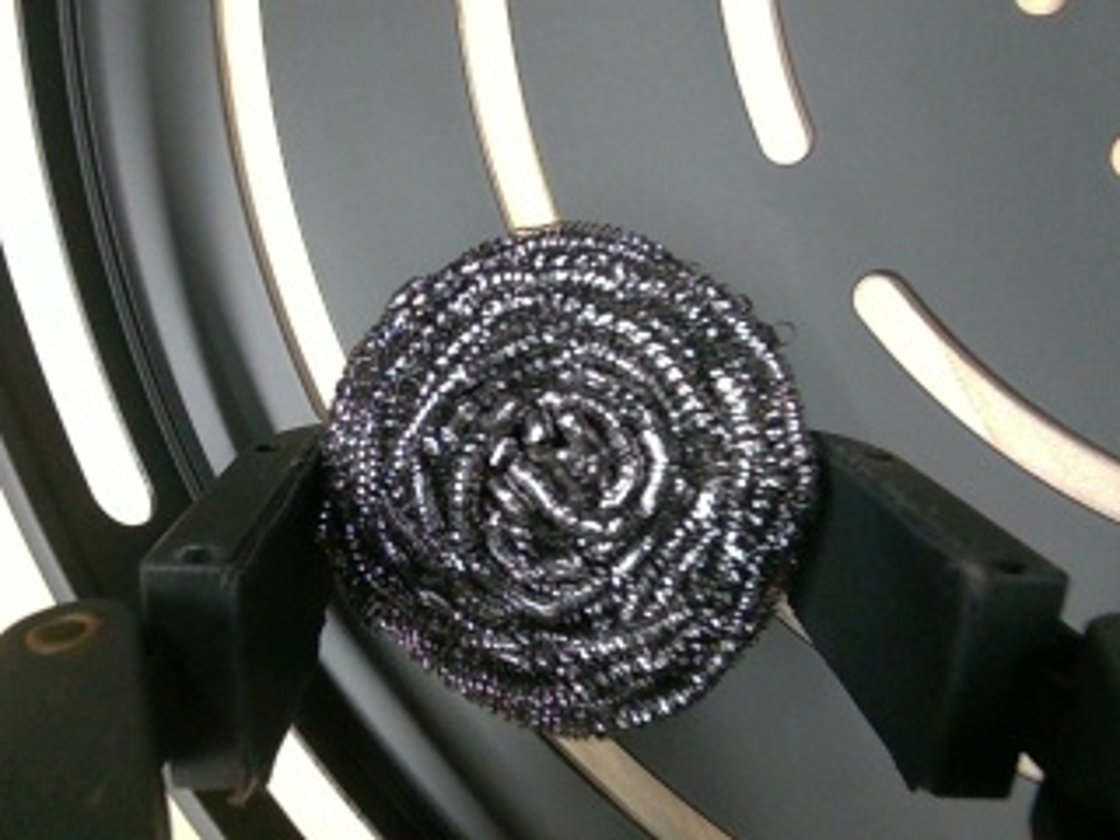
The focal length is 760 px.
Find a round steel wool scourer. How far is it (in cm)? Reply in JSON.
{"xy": [572, 456], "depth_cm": 7.1}
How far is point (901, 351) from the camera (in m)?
0.114
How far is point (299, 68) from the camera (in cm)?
12.2
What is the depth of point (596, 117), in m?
0.118
